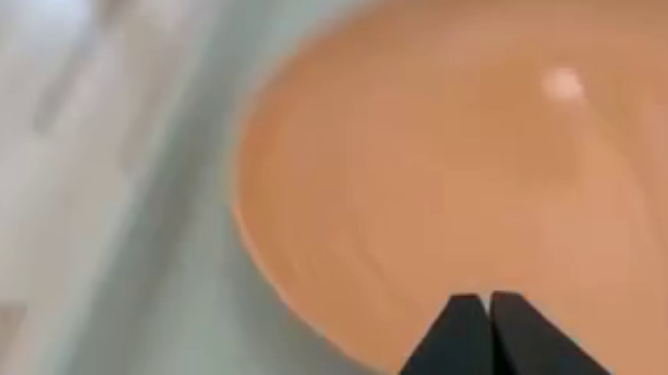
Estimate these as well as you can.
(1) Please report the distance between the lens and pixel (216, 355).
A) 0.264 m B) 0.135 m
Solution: A
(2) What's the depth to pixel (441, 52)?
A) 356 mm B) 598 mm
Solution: A
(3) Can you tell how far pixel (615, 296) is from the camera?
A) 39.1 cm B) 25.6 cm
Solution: B
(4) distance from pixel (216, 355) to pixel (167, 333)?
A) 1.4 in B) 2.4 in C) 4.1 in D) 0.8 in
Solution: D
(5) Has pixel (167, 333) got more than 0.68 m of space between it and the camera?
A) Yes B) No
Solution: B
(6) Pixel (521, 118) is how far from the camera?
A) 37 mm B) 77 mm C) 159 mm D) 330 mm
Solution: D
